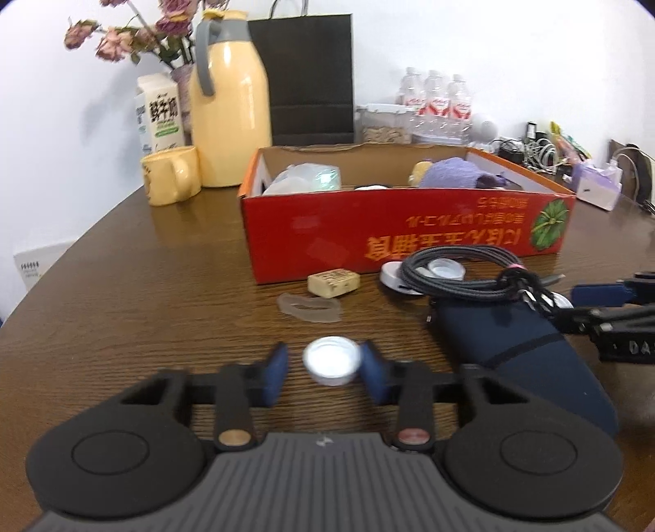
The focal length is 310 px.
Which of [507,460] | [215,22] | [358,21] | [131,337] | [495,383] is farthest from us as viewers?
[358,21]

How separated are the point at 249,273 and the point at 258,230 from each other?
0.057 metres

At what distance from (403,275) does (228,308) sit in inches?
4.91

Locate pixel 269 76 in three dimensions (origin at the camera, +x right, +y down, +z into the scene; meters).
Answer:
(-0.111, -0.395, 0.513)

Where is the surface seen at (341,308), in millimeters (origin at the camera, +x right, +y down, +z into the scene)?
(11, 24, 209)

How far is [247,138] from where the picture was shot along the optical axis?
1.472 feet

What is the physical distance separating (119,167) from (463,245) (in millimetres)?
826

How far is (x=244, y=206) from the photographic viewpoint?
19.6cm

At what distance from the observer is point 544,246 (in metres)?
0.261

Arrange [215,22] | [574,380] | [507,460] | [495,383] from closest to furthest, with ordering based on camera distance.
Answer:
1. [507,460]
2. [495,383]
3. [574,380]
4. [215,22]

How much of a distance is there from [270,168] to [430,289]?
304 millimetres

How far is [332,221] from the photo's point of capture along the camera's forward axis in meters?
0.211

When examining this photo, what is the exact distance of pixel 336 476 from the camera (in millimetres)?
48

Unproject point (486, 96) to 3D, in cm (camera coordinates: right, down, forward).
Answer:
(44.1, -48.5, 64.9)

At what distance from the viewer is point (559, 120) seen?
0.679 metres

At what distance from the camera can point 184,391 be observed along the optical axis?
0.079m

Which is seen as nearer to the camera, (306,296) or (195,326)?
(195,326)

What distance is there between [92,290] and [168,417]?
10.03 inches

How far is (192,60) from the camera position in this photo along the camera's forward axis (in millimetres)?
462

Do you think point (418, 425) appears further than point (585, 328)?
No

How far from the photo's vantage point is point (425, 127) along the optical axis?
640 millimetres

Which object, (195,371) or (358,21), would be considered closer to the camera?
(195,371)

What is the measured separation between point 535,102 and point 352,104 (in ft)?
2.017
